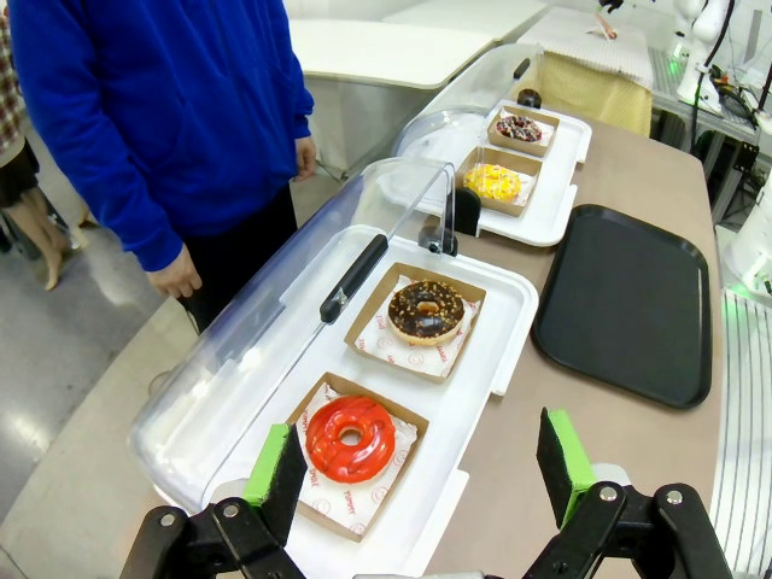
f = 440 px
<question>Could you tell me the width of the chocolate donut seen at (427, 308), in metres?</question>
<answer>I'd estimate 0.091 metres.</answer>
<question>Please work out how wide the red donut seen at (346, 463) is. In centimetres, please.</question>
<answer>Best guess: 8.8 centimetres.</answer>
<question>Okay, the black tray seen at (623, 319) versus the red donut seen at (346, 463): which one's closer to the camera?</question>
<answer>the red donut</answer>
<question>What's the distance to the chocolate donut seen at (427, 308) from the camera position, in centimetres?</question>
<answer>The chocolate donut seen at (427, 308) sits about 53.6 centimetres away.</answer>
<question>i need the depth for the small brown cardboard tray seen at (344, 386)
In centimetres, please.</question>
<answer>Depth: 46.8 centimetres.</answer>
